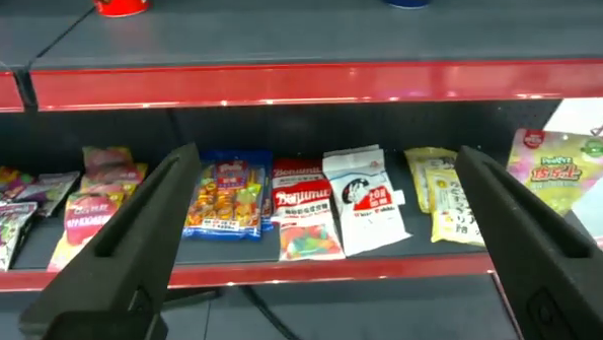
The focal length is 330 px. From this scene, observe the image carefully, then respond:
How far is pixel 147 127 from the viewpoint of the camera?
744mm

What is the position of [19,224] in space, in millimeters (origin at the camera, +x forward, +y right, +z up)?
(654, -556, -108)

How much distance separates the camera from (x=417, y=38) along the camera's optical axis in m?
0.360

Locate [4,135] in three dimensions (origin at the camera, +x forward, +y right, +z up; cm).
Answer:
(75.1, -67.1, 7.8)

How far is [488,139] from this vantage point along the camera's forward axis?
0.797 m

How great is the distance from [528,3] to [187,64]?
1.466 feet

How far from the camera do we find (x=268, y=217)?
66.8 centimetres

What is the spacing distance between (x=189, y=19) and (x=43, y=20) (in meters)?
0.187

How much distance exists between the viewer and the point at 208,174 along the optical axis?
72.1 cm

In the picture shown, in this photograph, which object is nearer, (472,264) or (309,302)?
(472,264)

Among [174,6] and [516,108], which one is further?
[516,108]

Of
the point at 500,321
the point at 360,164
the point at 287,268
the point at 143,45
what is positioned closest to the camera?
the point at 143,45

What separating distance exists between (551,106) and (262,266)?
0.726m

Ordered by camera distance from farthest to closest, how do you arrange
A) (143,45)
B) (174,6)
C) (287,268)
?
(287,268) > (174,6) > (143,45)

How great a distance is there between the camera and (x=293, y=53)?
0.336 metres

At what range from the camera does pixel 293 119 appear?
74.0 centimetres

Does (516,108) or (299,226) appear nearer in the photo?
(299,226)

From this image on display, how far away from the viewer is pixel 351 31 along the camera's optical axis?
375 mm

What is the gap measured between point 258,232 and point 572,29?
21.37 inches

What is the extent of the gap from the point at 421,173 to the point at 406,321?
1.477 ft

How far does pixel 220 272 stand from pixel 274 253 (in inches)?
4.09

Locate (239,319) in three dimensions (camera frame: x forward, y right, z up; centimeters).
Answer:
(91.9, -17.2, -41.5)

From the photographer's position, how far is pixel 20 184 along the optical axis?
0.745 metres
